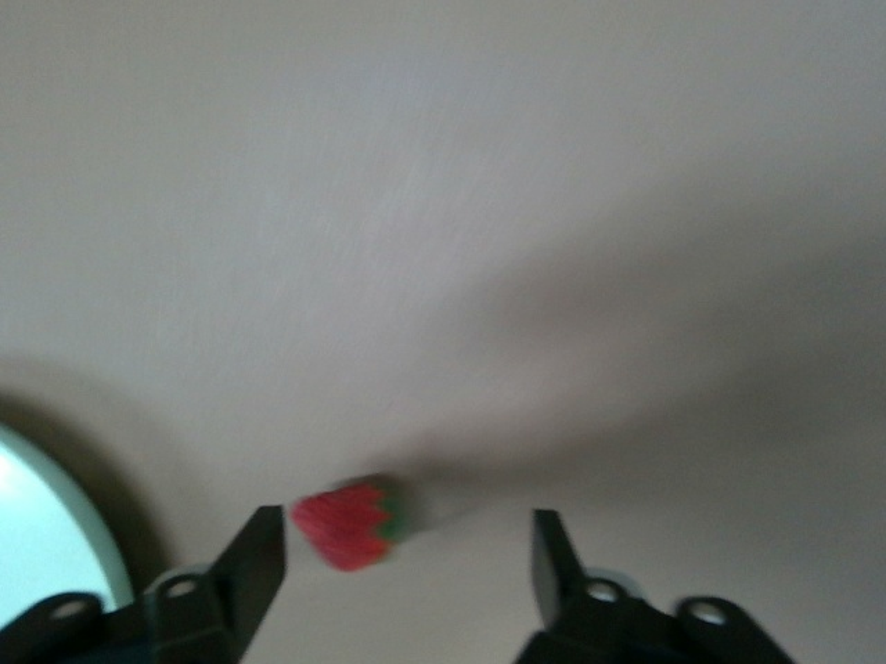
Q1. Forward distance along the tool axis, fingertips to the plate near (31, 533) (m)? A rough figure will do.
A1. 0.07 m

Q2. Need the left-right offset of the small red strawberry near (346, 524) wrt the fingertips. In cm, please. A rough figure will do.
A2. 2 cm to the left

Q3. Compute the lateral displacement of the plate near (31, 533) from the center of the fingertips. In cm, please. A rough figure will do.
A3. 17 cm to the left

